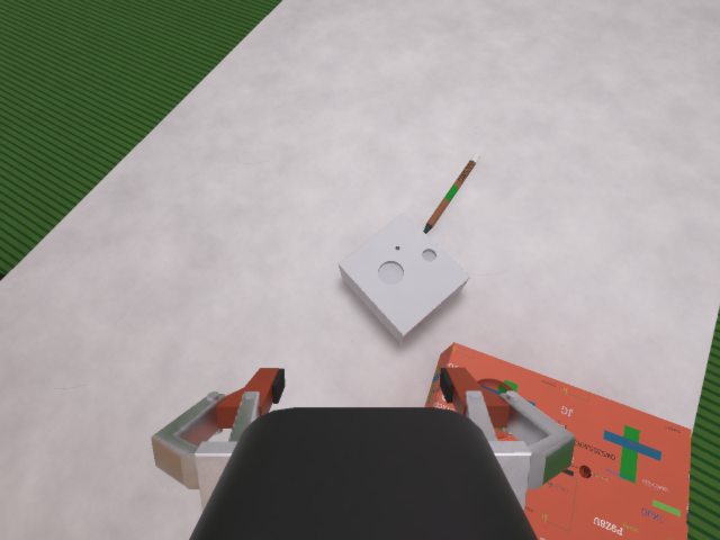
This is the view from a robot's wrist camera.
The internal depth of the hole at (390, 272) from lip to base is 0.5 cm.
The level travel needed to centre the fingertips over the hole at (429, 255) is 13.3 cm.
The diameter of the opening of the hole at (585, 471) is 0.8 cm.
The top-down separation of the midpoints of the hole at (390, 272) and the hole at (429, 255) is 4.0 cm.
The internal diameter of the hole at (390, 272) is 2.4 cm.
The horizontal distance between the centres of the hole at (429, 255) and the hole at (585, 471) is 19.3 cm.
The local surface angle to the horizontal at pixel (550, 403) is 0°.
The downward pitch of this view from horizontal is 68°.
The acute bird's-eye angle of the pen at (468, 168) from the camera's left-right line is 56°.
